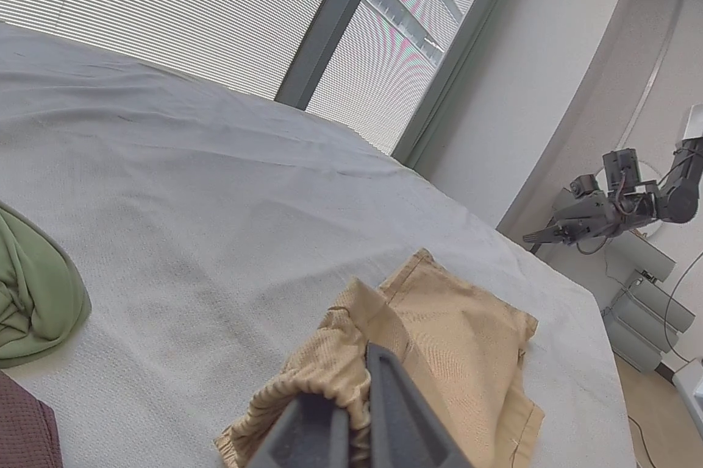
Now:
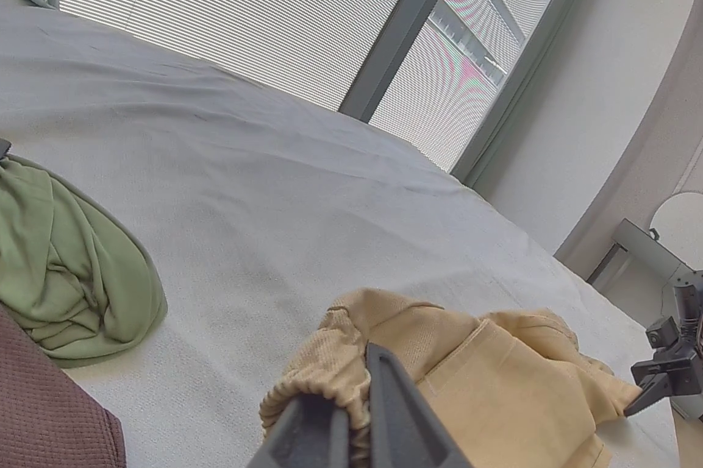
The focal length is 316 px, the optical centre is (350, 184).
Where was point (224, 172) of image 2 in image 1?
[146, 171]
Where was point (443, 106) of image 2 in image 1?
[380, 89]
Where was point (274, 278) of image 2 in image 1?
[195, 270]
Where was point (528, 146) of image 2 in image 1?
[466, 124]
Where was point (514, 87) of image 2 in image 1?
[451, 65]
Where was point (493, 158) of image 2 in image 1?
[434, 134]
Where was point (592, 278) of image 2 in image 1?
[536, 247]
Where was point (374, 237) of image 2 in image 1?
[300, 223]
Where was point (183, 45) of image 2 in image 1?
[111, 42]
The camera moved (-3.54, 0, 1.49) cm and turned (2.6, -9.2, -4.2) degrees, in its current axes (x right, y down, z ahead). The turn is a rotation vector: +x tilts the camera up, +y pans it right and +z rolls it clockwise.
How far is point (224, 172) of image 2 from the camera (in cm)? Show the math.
In image 1: (146, 171)
Lens distortion: too large to triangulate
Depth by eye ≈ 36.2 cm
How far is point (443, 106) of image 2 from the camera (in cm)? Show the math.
In image 1: (380, 89)
Lens distortion: small
Corrected for the turn = (380, 89) rotated by (-2.6, 9.2, 4.2) degrees = (438, 106)
Disparity in x = 438 - 443 = -5 px, too small to triangulate
Depth by eye ≈ 179.6 cm
